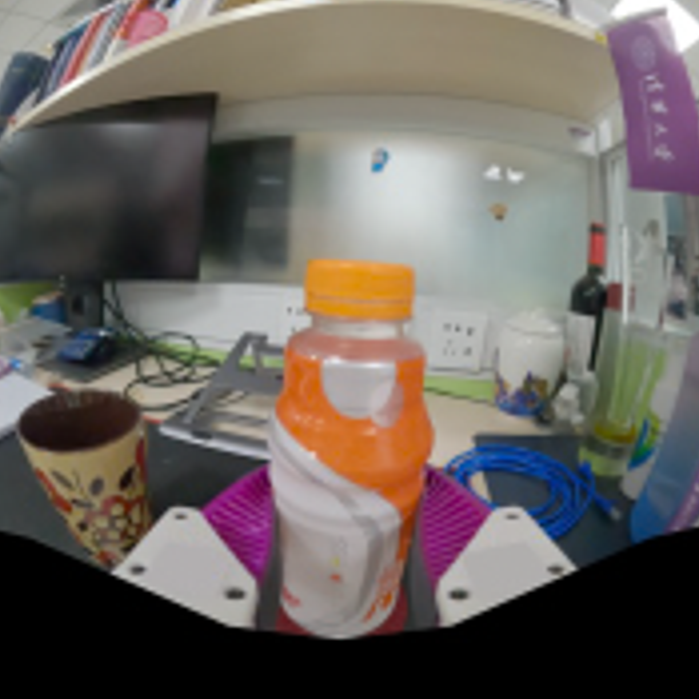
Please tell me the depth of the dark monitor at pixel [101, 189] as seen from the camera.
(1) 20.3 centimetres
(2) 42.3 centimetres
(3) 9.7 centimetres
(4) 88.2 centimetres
(2)
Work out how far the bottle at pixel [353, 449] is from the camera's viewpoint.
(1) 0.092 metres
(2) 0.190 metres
(1)
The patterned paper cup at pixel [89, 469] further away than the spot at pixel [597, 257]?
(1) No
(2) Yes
(1)
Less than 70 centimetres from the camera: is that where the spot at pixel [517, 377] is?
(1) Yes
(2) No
(1)
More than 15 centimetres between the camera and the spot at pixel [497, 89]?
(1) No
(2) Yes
(2)
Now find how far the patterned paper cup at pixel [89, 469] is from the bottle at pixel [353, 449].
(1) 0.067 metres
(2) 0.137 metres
(2)
